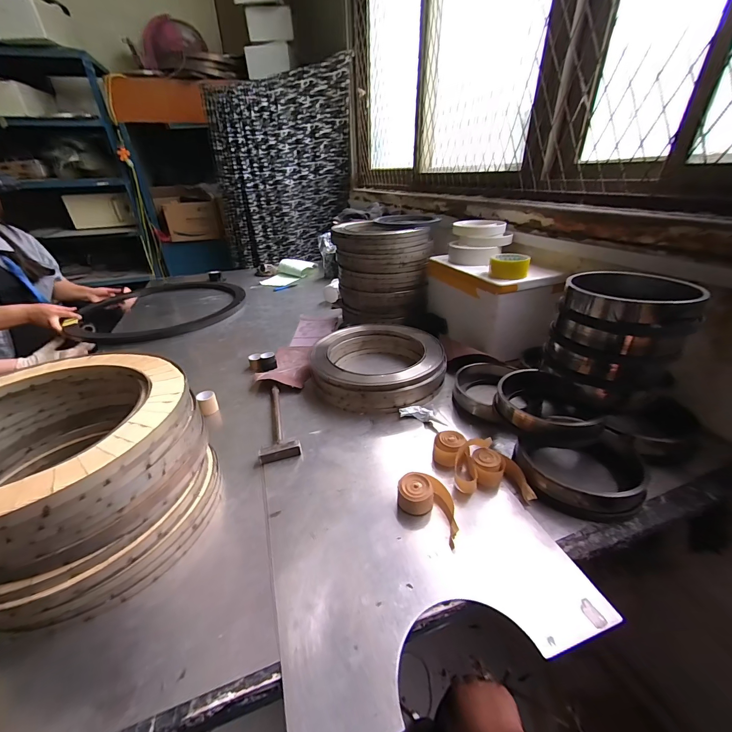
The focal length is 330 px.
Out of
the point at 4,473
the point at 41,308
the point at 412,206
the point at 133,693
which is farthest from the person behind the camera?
the point at 412,206

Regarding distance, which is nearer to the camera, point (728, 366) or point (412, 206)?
point (728, 366)

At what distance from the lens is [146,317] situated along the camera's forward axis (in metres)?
1.317

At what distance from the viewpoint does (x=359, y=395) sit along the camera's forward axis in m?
0.684

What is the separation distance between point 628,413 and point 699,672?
672mm

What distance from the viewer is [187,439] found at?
0.455 meters

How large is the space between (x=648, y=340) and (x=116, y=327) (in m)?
1.547

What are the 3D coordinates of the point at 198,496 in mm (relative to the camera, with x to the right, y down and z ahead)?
(-240, 187, 478)

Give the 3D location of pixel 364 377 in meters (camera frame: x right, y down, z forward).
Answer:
(-0.004, 0.027, 0.748)

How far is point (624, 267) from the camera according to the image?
68.0 centimetres

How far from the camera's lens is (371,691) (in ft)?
1.070

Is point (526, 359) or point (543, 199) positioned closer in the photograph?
point (526, 359)

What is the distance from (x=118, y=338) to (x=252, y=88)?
1.780 meters

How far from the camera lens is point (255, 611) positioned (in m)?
0.394

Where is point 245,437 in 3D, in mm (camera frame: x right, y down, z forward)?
(-241, 143, 666)

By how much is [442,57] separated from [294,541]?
5.191 feet

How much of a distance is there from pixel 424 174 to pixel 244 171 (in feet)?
4.390

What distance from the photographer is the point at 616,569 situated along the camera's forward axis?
817 mm

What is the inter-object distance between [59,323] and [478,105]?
1.578 m

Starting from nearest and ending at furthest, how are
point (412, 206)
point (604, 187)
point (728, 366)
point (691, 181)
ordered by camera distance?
point (728, 366) → point (691, 181) → point (604, 187) → point (412, 206)

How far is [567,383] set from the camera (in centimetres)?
58.7

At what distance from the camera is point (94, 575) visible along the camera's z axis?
36.9cm

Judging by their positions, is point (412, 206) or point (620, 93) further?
point (412, 206)
